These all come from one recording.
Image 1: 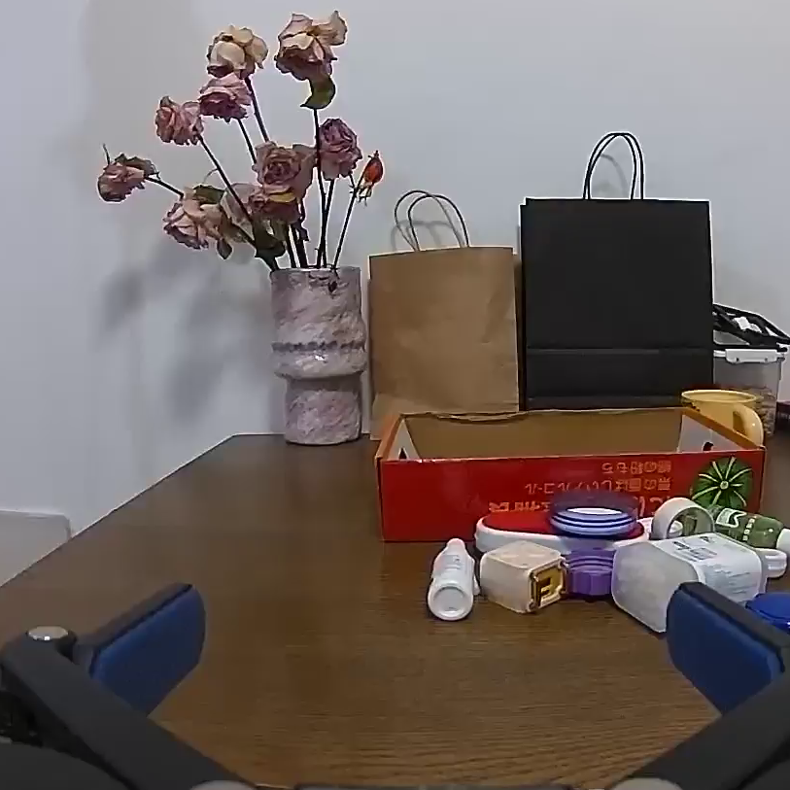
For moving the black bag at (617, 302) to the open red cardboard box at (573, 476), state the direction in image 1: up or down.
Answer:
down
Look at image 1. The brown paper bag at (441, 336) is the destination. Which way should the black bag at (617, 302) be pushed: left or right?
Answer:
left
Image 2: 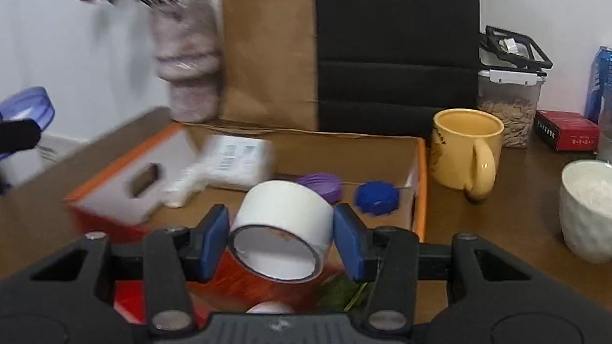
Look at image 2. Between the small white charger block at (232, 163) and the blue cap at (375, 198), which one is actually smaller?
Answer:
blue cap
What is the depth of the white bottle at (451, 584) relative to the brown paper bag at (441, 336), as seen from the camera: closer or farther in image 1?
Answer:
closer
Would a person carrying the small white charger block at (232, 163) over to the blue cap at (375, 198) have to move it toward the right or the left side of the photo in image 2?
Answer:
right
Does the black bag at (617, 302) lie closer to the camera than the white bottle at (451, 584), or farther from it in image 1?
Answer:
farther
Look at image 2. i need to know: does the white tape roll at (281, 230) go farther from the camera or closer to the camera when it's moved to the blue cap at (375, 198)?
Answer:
farther
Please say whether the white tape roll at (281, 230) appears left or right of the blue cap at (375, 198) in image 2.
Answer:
left
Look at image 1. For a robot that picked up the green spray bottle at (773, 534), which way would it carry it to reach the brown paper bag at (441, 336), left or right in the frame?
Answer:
left
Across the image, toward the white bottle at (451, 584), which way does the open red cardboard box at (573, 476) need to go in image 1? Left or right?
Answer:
left
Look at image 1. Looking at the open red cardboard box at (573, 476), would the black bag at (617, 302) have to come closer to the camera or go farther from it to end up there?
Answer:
closer
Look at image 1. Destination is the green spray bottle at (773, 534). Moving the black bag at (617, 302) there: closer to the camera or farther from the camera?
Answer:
closer
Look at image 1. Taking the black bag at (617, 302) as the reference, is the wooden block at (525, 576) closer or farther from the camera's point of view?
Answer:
closer
